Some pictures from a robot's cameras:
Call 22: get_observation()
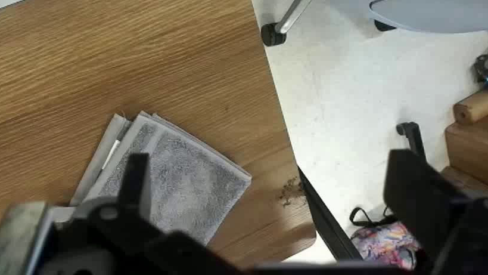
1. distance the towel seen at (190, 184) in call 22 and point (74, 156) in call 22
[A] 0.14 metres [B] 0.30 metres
A
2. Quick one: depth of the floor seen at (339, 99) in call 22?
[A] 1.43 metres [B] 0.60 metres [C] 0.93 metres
A
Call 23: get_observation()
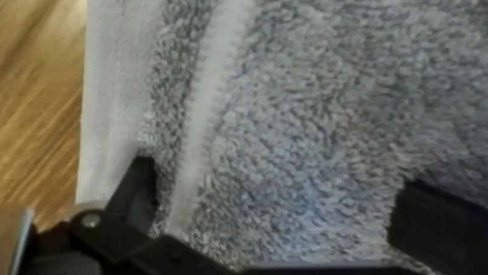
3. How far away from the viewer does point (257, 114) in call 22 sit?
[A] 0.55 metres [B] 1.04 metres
A
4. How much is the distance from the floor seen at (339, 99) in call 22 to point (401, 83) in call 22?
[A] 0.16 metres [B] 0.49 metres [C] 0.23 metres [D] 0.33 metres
C
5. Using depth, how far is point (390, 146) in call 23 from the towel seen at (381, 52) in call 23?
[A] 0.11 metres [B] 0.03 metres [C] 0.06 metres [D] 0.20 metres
B
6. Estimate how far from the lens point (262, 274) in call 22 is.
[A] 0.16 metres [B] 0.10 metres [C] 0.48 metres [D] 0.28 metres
B
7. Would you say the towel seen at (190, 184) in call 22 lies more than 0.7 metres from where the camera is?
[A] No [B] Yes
A
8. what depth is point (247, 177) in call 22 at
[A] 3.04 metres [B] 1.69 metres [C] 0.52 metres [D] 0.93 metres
C
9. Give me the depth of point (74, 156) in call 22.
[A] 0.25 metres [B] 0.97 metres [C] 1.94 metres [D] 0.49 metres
D
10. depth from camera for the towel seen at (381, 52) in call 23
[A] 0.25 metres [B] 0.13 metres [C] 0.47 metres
B
